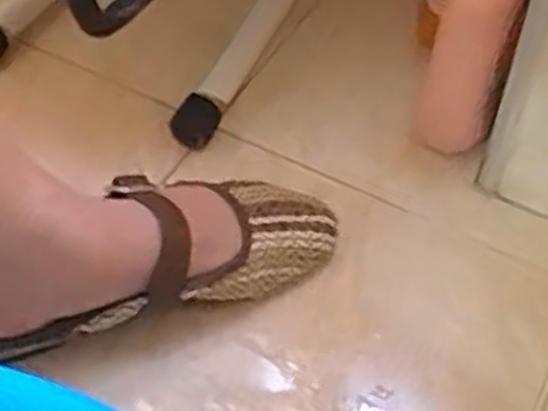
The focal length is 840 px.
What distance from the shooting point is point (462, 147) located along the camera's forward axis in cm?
62.1

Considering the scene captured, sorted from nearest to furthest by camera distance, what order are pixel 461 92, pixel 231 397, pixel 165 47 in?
pixel 231 397, pixel 461 92, pixel 165 47

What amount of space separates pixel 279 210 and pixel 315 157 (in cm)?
9.5

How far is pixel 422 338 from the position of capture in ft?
1.768

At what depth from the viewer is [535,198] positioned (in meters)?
0.584

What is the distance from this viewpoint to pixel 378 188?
0.613m

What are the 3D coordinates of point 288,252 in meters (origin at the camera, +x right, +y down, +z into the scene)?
(0.009, 0.030, 0.543)

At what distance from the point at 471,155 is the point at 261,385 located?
0.763 feet

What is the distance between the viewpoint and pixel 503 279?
56.1 cm

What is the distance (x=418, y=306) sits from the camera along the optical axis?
552 millimetres

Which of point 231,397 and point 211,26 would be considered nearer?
point 231,397

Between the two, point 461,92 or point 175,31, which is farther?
point 175,31

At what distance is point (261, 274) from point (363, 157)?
0.474 ft

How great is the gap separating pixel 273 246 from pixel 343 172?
111 millimetres

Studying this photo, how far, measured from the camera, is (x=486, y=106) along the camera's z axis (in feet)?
1.935

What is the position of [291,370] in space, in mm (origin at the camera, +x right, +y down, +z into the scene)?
(11, 101, 526)

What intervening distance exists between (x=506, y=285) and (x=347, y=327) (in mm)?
111

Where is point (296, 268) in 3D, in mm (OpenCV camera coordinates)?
(15, 40, 548)

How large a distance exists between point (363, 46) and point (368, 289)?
0.238m

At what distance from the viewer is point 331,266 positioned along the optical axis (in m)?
0.570

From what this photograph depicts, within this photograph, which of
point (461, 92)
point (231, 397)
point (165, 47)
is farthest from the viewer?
point (165, 47)

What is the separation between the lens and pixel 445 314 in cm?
54.7

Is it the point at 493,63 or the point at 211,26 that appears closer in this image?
the point at 493,63
